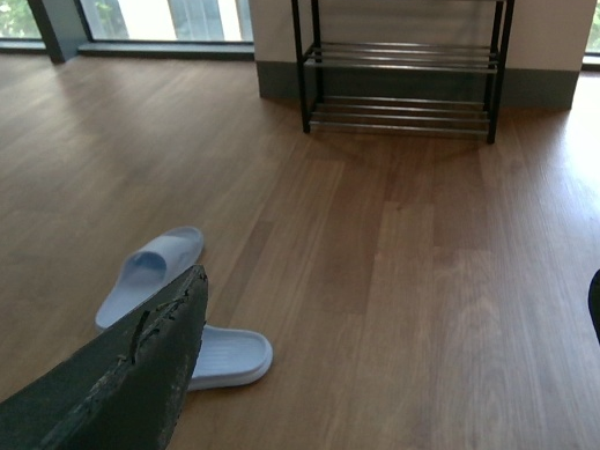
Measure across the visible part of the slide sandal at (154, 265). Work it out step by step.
Physical size ~ 19.8 cm
Endpoints: (103, 303), (200, 232)
Apparent size = sqrt((200 - 103)**2 + (303 - 232)**2) = 120 px
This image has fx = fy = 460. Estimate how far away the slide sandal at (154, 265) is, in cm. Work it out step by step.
Depth = focal length * physical size / apparent size = 460 * 19.8 / 120 = 75.9 cm
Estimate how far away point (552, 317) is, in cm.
72.4
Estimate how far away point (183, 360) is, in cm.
8.6
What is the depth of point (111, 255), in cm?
85.2
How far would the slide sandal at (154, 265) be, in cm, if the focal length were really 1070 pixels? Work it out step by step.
Depth = focal length * physical size / apparent size = 1070 * 19.8 / 120 = 176.6 cm
